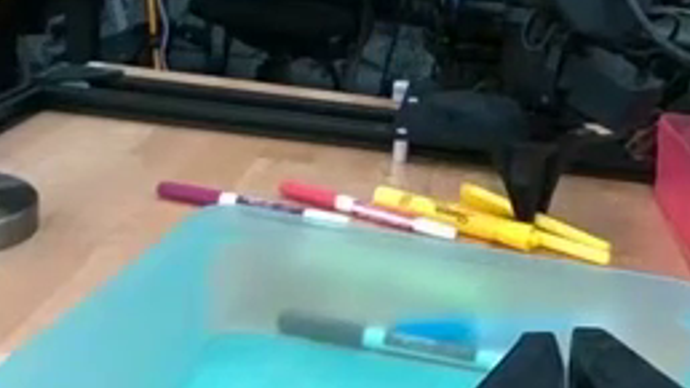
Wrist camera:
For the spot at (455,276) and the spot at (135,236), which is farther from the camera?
spot at (135,236)

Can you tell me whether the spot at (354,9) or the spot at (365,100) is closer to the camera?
spot at (365,100)

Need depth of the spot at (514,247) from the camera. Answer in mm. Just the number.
576

